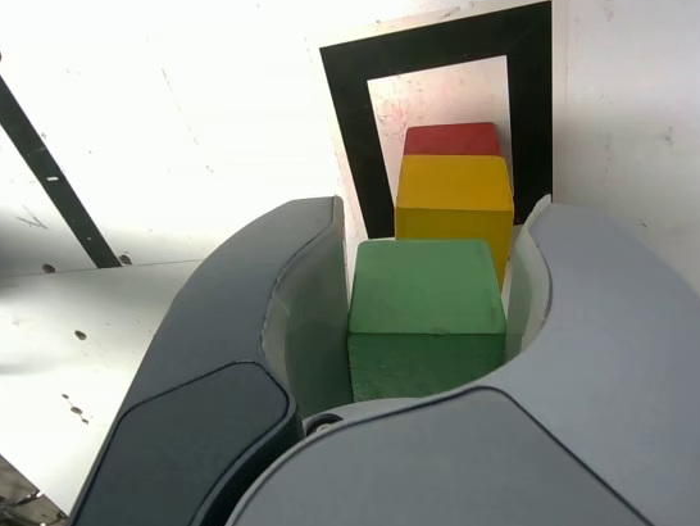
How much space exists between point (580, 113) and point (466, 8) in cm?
6.9

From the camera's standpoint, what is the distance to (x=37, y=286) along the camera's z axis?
357 millimetres

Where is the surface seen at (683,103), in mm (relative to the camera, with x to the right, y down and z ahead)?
(142, -68, 211)

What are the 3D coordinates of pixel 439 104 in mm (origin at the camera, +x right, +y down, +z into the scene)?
(41, -73, 228)

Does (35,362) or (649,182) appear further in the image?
(35,362)

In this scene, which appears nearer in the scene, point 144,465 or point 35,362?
point 144,465

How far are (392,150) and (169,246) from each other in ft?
0.511

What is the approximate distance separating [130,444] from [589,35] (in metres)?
0.218

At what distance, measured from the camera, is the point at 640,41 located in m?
0.199

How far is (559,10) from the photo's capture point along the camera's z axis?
196mm

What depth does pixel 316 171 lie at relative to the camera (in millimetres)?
260

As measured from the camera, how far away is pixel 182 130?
0.844ft

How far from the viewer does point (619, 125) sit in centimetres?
22.1

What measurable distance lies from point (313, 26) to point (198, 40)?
0.056 m

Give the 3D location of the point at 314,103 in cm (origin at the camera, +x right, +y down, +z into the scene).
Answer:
(-1.7, -7.6, 23.7)

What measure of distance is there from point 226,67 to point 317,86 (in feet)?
0.145

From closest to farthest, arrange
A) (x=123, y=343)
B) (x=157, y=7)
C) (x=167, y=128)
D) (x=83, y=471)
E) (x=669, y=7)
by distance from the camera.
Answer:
(x=669, y=7), (x=157, y=7), (x=167, y=128), (x=123, y=343), (x=83, y=471)

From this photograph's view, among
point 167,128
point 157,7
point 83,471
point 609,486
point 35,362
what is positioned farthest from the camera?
point 83,471

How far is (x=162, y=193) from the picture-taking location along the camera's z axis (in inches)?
11.23

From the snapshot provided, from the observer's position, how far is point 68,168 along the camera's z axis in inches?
11.23

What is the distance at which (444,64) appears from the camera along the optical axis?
8.51 inches

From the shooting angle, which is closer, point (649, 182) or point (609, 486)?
point (609, 486)

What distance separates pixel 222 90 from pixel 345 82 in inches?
2.41
